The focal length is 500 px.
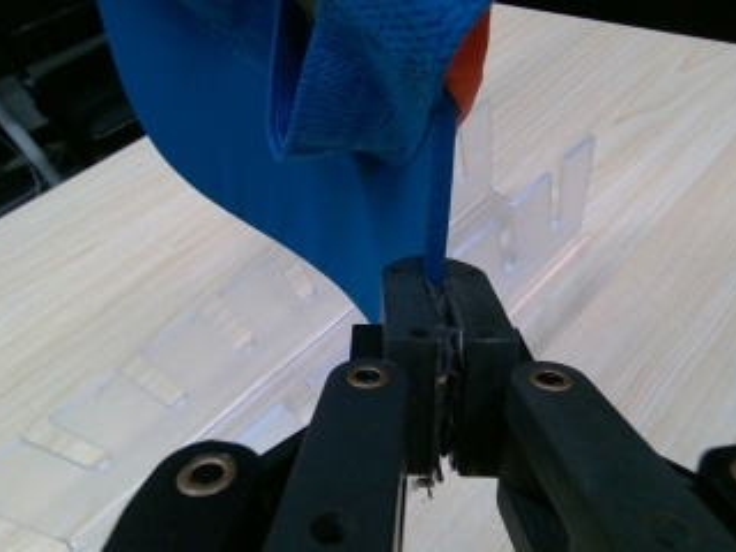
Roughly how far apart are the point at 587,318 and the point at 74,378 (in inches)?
11.08

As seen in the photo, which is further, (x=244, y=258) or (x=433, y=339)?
(x=244, y=258)

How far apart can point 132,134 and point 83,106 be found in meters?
0.098

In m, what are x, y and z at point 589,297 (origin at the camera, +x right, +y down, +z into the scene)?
(0.115, 0.011, 0.253)

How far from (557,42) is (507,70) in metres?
0.063

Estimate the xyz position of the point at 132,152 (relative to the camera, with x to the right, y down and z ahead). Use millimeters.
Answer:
(-209, -110, 450)

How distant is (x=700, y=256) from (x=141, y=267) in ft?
1.114

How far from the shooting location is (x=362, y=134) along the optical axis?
0.112m

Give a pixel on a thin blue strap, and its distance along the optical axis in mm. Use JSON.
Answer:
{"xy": [435, 187], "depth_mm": 99}

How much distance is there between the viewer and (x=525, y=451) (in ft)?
0.224

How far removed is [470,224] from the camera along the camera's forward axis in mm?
304

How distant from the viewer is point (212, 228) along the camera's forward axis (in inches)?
13.91

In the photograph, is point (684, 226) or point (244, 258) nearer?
point (684, 226)

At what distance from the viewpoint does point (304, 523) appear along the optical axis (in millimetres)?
49

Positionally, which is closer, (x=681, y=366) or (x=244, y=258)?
(x=681, y=366)

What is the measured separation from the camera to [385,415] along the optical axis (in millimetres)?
65

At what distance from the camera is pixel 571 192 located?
0.808 ft

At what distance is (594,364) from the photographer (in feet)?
0.748
